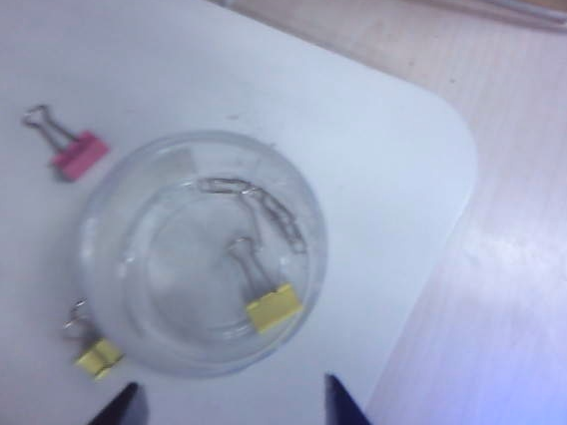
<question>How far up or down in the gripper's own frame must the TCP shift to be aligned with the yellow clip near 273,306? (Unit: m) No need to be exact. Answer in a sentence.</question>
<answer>In the gripper's frame, the vertical correction needed to align with the yellow clip near 273,306 is 0.07 m down.</answer>
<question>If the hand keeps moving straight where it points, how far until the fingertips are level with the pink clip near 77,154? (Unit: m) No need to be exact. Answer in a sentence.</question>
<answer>Along the gripper's pointing direction, the pink clip near 77,154 lies ahead of the fingertips by 0.16 m.</answer>
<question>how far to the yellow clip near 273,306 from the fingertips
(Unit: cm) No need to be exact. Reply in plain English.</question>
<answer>Straight-line range from the fingertips to the yellow clip near 273,306: 14 cm.</answer>
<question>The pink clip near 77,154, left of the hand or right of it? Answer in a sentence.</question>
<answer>Relative to the gripper, the pink clip near 77,154 is on the left.</answer>
